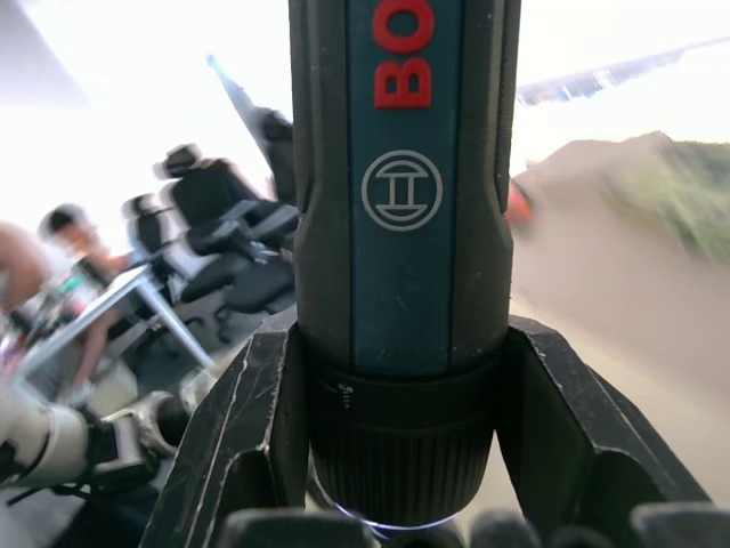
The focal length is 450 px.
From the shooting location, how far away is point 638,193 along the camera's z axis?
516mm

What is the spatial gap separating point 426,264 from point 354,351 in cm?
1.8

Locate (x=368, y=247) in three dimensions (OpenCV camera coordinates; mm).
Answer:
(1, -4, 65)

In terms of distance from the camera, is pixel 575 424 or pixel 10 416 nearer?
pixel 575 424

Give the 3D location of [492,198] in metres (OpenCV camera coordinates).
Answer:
(0.019, -0.011, 0.065)

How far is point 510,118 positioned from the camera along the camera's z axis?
65 millimetres

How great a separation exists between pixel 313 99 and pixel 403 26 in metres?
0.016

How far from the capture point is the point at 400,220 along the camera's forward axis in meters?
0.063

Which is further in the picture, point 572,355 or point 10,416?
point 10,416

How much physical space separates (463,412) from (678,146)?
67.2 centimetres

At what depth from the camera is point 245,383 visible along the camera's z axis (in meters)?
0.065

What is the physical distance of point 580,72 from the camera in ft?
2.889

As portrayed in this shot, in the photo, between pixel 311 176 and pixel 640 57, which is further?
pixel 640 57

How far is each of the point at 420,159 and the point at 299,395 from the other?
43mm

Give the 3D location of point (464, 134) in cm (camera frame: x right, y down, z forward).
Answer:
(1.4, -1.9, 6.1)

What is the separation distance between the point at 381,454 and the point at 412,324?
25 mm

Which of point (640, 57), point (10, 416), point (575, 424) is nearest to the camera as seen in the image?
point (575, 424)

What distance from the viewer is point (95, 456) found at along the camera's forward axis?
0.365 m

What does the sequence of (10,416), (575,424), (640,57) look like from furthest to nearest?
(640,57)
(10,416)
(575,424)

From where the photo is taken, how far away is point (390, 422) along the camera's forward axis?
2.85 inches

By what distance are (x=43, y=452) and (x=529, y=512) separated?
1.244 feet

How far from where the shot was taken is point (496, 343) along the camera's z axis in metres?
0.074

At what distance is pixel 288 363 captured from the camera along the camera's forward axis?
0.069 m
